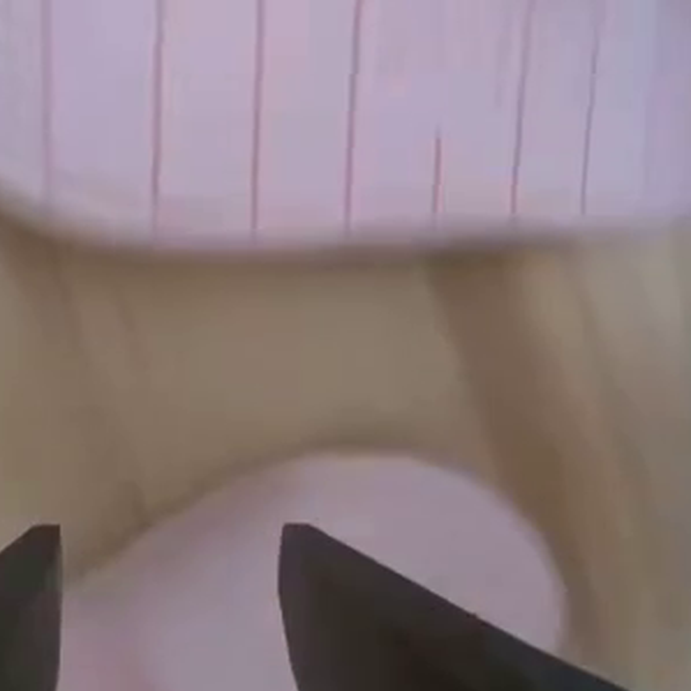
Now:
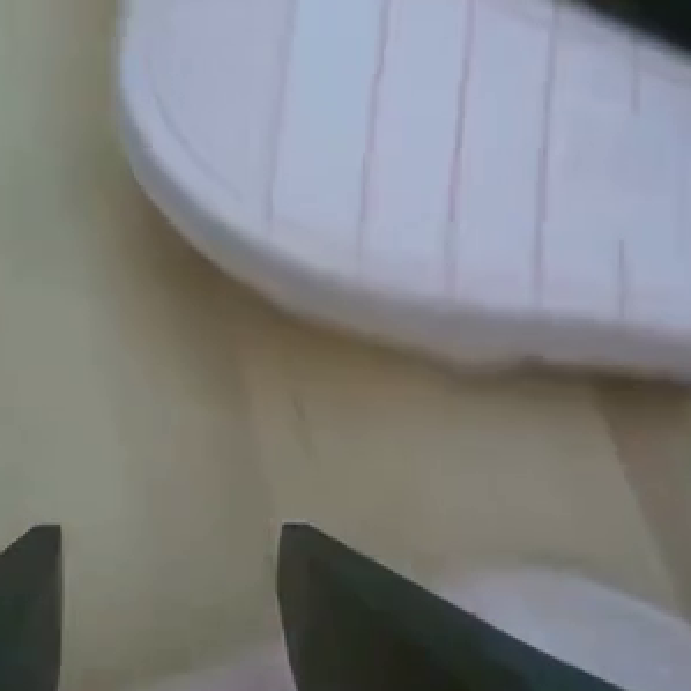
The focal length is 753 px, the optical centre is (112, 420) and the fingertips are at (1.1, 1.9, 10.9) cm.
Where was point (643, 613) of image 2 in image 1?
[463, 491]
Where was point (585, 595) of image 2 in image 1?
[407, 483]
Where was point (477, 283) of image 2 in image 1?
[282, 217]
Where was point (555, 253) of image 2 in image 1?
[368, 166]
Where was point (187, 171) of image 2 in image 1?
out of view
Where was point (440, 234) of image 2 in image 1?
[243, 172]
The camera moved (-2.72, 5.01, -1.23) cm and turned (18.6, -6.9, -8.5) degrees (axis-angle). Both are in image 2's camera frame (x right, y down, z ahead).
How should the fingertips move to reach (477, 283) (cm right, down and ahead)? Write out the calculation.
In image 1: (282, 217)
Lens distortion: small
With the camera's turn undone = (282, 217) rotated by (-18.6, 6.9, 8.5) degrees = (385, 497)
Disparity in y = 497 − 283 = 214 px
Pixels from centre = 497 − 420 = 77 px
Depth = (focal length × move down − pixels from centre × move ahead) / disparity = (753 × 5.01 − 77 × (-1.23)) / 214 = (3772.53 − (-94.71)) / 214 = 3867.24 / 214 = 18.1 cm
Right of the camera = (x − centre x) × depth / focal length = (477 − 112) × 18.1 / 753 = 8.8 cm
Down from the camera = (y − centre y) × depth / focal length = (283 − 420) × 18.1 / 753 = -3.3 cm
From the fingertips = (right, down, depth) − fingertips = (8.8, -3.3, 18.1) − (1.1, 1.9, 10.9) = (7.7, -5.2, 7.2) cm
Between the fingers? no
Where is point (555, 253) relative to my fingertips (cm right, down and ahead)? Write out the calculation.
In image 1: (368, 166)
Lens distortion: small
With the camera's turn undone = (368, 166) rotated by (-18.6, 6.9, 8.5) degrees = (477, 460)
Disparity in y = 460 − 253 = 207 px
Pixels from centre = 460 − 420 = 40 px
Depth = (focal length × move down − pixels from centre × move ahead) / disparity = (753 × 5.01 − 40 × (-1.23)) / 207 = (3772.53 − (-49.2)) / 207 = 3821.73 / 207 = 18.5 cm
Right of the camera ≈ 11.0 cm
Down from the camera ≈ -4.2 cm
From the fingertips = (right, down, depth) − fingertips = (11.0, -4.2, 18.5) − (1.1, 1.9, 10.9) = (9.9, -6.1, 7.6) cm
Between the fingers? no
